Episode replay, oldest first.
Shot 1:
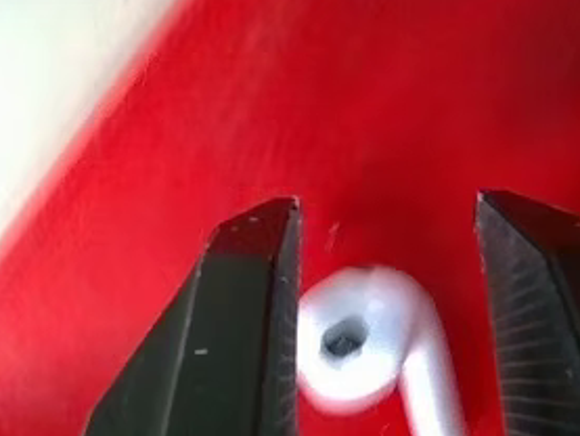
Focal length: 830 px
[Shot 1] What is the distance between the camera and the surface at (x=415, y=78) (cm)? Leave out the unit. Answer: 11.2
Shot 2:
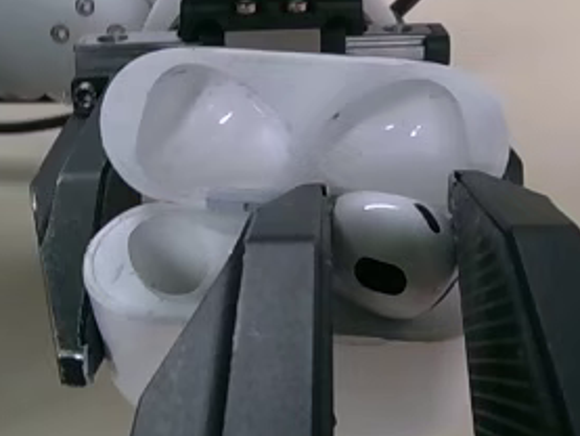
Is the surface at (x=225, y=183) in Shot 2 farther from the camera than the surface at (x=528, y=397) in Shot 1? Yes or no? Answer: Yes
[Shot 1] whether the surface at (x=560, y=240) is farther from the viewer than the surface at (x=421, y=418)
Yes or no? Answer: No
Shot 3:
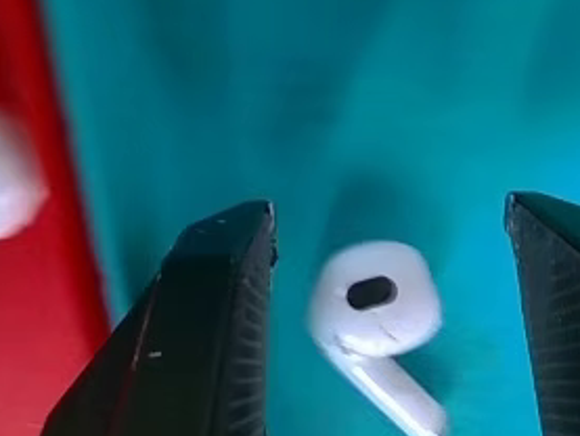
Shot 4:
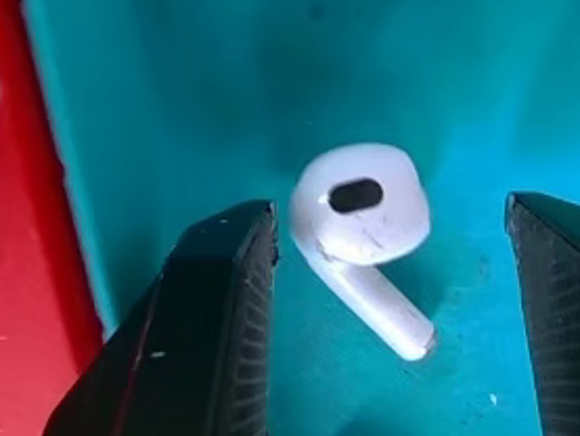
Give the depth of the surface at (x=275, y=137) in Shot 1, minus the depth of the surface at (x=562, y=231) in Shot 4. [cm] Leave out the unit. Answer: 3.4
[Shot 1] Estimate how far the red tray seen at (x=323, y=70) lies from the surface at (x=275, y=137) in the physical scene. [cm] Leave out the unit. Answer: 1.1
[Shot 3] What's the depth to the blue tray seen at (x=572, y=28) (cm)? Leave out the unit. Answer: 11.1
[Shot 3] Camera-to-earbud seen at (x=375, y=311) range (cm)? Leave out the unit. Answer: 11.2
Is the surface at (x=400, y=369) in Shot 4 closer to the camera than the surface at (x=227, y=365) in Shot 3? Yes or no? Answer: No
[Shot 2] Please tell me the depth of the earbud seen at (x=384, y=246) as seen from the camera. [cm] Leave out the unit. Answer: 9.6
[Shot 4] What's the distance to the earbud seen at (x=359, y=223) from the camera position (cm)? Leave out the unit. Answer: 9.6
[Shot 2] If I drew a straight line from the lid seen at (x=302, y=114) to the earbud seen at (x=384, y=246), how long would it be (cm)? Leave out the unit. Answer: 2.3
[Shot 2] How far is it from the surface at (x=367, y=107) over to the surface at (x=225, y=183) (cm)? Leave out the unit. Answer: 2.1
